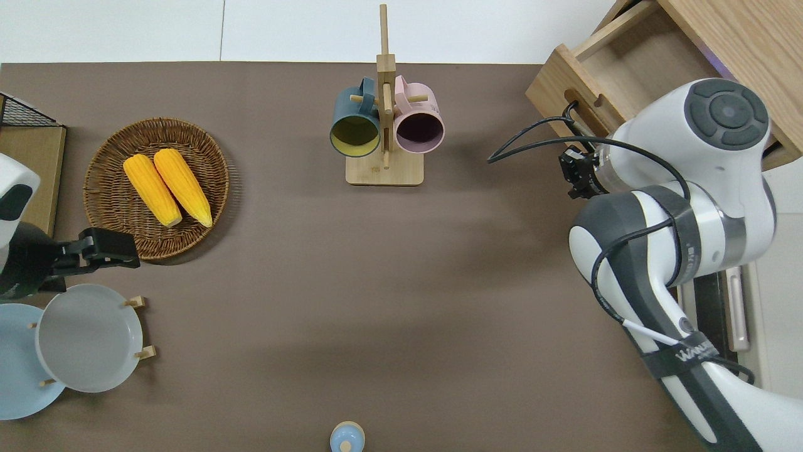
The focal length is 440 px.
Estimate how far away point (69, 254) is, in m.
0.428
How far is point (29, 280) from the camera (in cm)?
38.7
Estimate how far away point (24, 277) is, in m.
0.382
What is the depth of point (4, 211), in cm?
34.1
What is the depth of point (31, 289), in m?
0.395
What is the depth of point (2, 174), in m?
0.341
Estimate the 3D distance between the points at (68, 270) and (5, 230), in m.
0.102
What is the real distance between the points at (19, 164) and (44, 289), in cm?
20.4
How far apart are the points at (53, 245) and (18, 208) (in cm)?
7.0
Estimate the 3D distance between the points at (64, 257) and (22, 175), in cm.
10.5
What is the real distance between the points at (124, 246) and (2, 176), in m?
0.146
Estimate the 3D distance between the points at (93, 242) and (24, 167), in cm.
9.7
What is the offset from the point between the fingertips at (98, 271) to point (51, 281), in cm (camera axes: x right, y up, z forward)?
-4.0, -1.0, -1.9
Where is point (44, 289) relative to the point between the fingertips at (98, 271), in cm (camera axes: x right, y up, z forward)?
-3.7, -1.7, -3.4
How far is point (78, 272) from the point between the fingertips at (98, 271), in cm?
8.0
